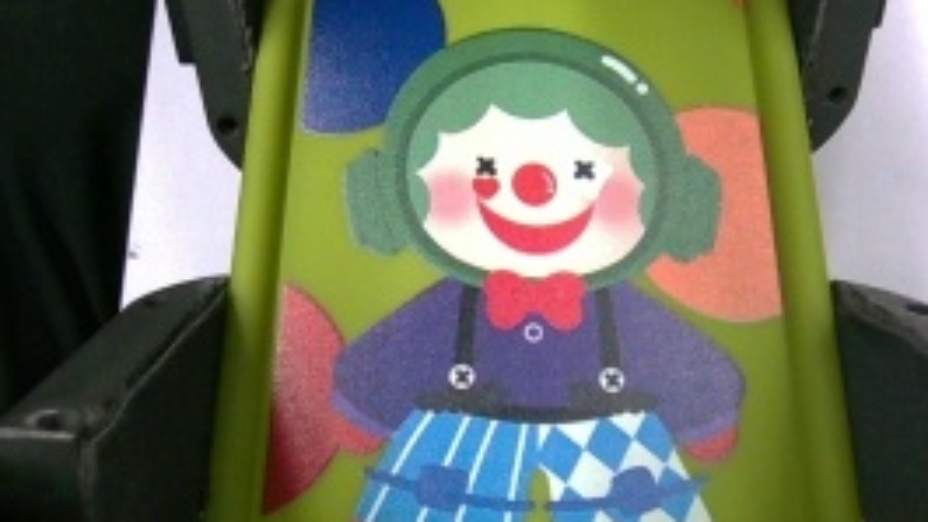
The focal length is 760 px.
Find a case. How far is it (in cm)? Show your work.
Pixel: (530, 278)
Endpoints: (236, 262), (821, 262)
Size in the image = 821 - 236 = 585 px
Actual size ≈ 6.5 cm
Depth = focal length × actual size / size in the image = 760 × 6.5 / 585 = 8.4 cm
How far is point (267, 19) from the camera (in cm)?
9.6
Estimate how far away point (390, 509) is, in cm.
7.8
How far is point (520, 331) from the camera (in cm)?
8.4
